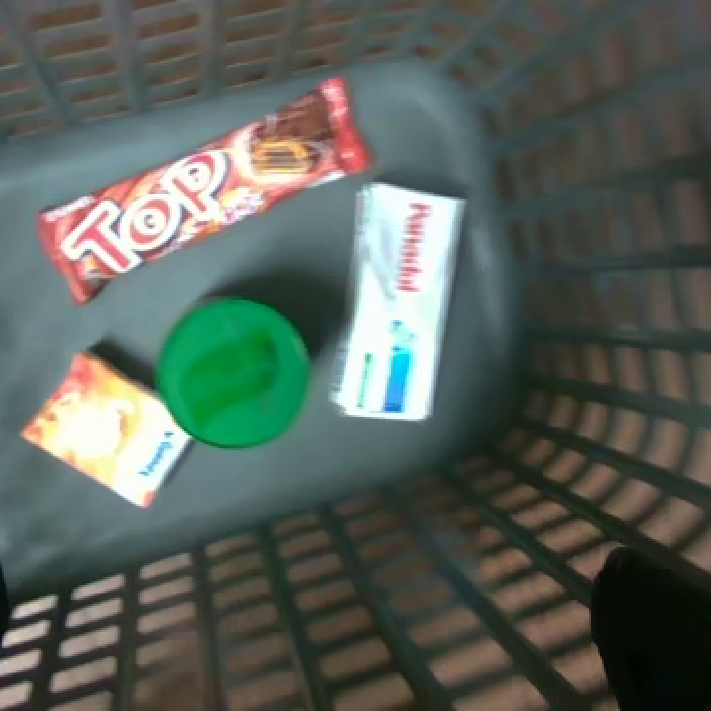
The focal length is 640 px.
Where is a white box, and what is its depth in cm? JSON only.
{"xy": [405, 218], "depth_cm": 34.7}
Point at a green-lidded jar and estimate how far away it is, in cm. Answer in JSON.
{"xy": [236, 364], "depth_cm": 28.0}
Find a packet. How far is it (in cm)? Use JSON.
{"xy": [160, 210], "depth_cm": 33.1}
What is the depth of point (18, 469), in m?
0.347
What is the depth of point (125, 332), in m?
0.350
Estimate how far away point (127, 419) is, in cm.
32.8
